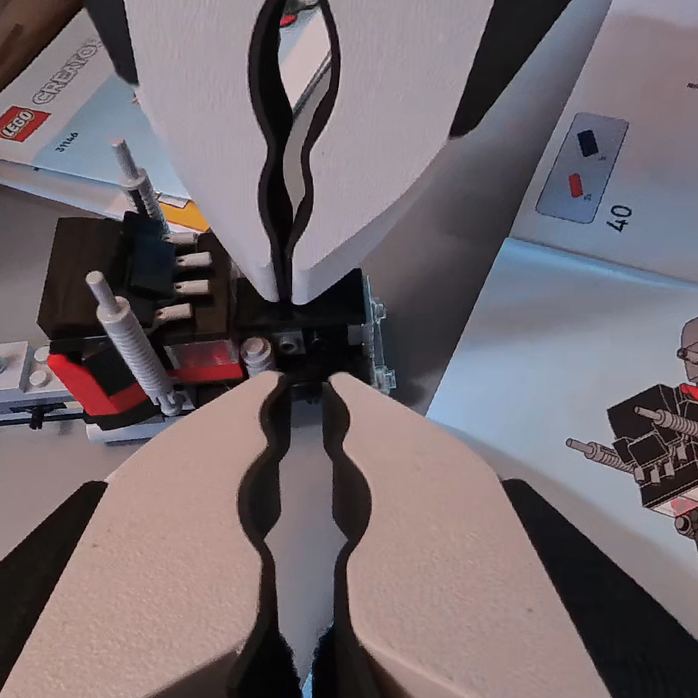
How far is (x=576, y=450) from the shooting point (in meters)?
0.166

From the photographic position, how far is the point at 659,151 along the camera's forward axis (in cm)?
22.9

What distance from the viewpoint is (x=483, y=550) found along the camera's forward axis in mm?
81

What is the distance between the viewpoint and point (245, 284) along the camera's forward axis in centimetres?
15.8

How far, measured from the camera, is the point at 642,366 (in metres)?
0.180

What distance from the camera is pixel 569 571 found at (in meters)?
0.078

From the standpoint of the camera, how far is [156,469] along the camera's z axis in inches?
3.68

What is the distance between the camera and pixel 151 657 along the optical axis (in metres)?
0.063
